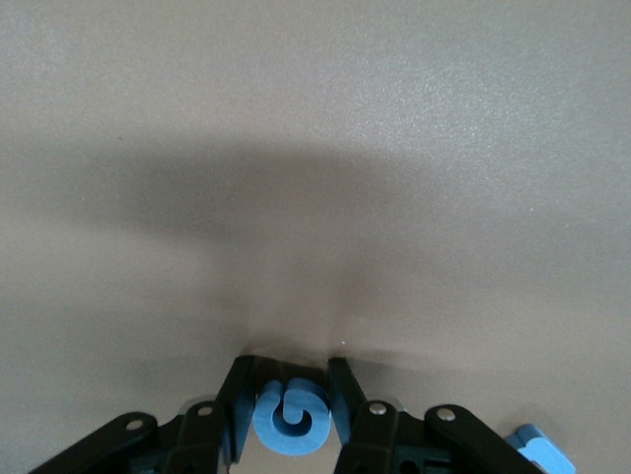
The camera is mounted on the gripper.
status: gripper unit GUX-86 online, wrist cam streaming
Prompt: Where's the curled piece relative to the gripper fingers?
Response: It's between the two black gripper fingers.

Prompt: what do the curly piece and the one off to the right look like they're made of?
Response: Foam, or maybe soft plastic

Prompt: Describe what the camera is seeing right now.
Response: A black gripper has its two fingers around a curled blue piece on a plain greyish-beige surface, with another blue piece partly visible at the lower right.

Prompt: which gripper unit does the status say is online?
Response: The status says gripper unit GUX-86 is online.

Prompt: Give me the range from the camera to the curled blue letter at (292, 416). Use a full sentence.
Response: In this image, the depth of the curled blue letter at (292, 416) is roughly 144 millimetres.

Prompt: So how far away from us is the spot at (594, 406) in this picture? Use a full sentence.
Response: Along the camera's viewing axis, the spot at (594, 406) is 147 millimetres out.

